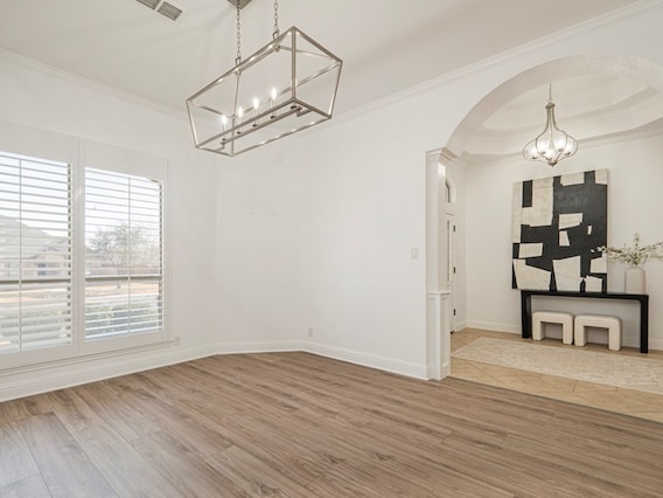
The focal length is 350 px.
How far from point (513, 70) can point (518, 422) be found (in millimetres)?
3064

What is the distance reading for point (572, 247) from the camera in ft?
18.9

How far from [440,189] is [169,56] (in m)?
3.06

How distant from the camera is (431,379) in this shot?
151 inches

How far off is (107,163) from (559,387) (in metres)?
5.34

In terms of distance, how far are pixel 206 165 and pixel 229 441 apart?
3.46 meters

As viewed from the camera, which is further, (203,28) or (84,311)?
(84,311)

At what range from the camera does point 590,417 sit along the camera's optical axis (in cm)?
295

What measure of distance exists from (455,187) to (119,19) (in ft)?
18.0

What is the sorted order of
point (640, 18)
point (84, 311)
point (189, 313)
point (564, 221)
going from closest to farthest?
point (640, 18) → point (84, 311) → point (189, 313) → point (564, 221)

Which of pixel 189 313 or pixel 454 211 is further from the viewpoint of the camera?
pixel 454 211

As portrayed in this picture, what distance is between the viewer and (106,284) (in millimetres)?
3715

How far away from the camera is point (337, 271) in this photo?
471 centimetres

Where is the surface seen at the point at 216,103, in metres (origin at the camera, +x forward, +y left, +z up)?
(4.19, 1.41, 1.77)

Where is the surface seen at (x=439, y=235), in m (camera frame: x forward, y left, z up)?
(3.94, -1.20, 0.15)

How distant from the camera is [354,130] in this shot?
458cm

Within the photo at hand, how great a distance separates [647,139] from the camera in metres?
5.28

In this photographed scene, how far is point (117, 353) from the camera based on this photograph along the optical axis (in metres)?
3.80

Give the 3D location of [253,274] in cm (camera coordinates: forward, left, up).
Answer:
(488, 111, -35)

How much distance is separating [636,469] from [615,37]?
3.07 meters

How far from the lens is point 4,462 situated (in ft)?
7.09

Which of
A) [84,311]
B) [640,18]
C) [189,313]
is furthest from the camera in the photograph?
[189,313]

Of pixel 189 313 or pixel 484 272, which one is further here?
pixel 484 272
